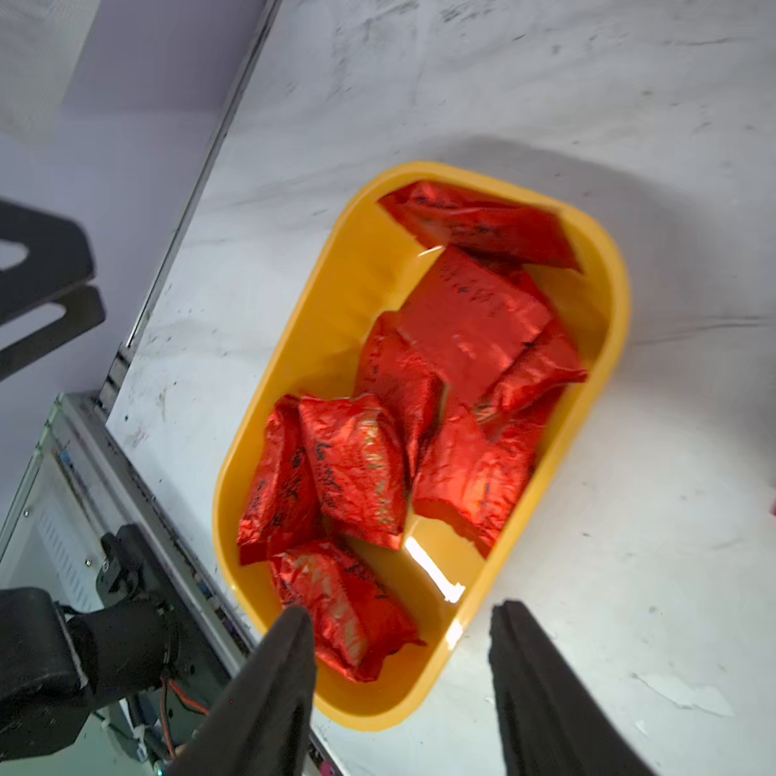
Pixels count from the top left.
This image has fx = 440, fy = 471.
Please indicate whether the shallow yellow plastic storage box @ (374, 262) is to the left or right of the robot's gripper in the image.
Left.
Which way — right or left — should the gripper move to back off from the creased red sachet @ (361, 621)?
Right.
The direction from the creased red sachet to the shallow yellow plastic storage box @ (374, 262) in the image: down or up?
Up.
